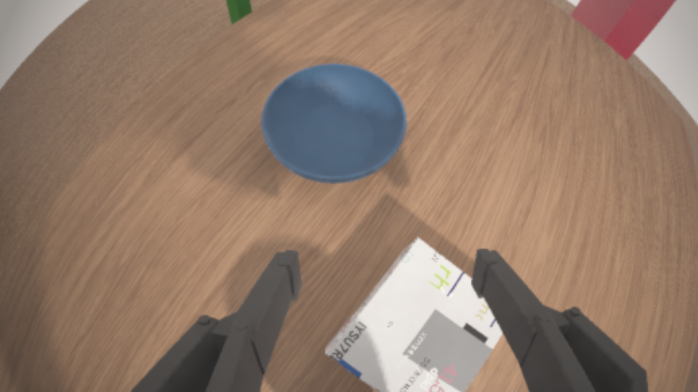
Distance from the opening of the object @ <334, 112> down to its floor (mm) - 34 mm
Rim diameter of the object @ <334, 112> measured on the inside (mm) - 117 mm
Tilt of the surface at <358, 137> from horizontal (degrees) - 0°
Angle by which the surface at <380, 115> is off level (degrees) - 46°
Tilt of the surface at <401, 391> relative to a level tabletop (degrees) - 0°
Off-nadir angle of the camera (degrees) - 22°
